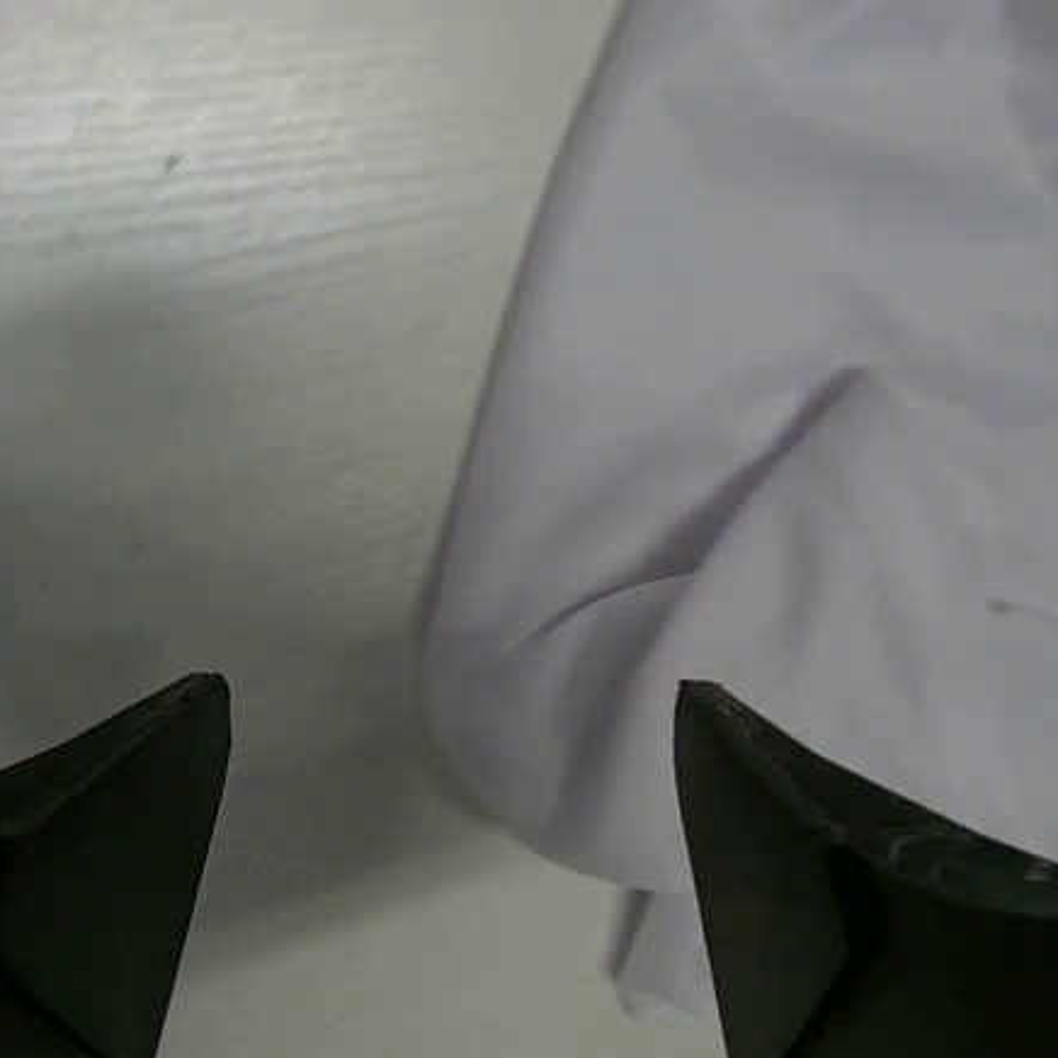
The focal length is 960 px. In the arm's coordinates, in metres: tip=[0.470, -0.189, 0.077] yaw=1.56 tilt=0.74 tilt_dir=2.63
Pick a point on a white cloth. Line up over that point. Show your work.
White cloth: pixel (874, 430)
Spot straight below the gripper: (351, 610)
Error right in the image ≈ 0.134 m
Error up in the image ≈ 0.033 m
Image right, in the arm's axes = (cos(yaw), sin(yaw)) = (cos(1.56), sin(1.56)) = (0.011, 1.000)
Image up, in the arm's axes = (-sin(yaw), cos(yaw)) = (-1.000, 0.011)
Move = error right × image right + error up × image up = 0.134 × (0.011, 1.000) + 0.033 × (-1.000, 0.011) = (-0.032, 0.134) m
Target = tip + move = (0.470, -0.189) + (-0.032, 0.134) = (0.438, -0.055) m
Length of the move = √((-0.032)² + 0.134²) = 0.138 m
Lined up before moving (within 0.02 m)? 0.138 ≥ 0.02, so no
